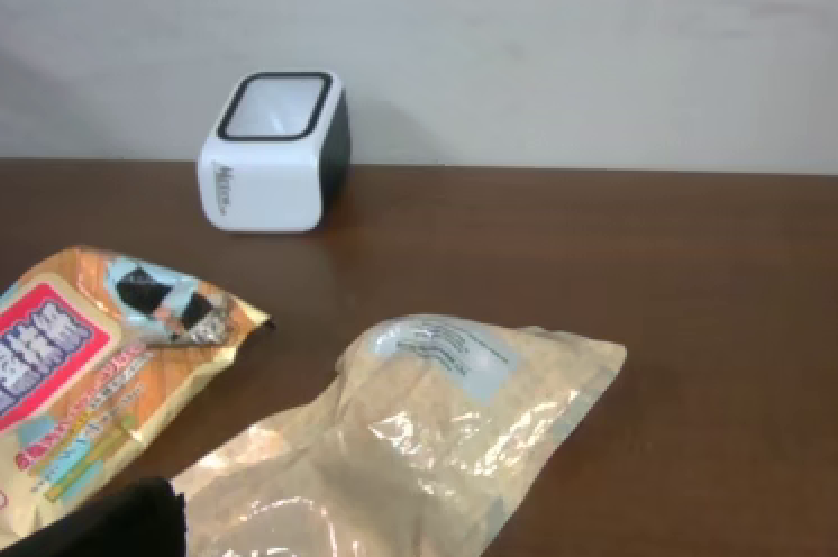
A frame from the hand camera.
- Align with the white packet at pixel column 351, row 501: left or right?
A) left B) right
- A
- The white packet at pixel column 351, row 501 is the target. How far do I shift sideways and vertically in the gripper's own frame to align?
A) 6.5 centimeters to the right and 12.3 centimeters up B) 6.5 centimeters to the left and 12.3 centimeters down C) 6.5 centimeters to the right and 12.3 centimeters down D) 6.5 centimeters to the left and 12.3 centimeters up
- B
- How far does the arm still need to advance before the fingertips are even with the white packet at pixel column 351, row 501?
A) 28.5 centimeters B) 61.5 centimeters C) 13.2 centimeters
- C
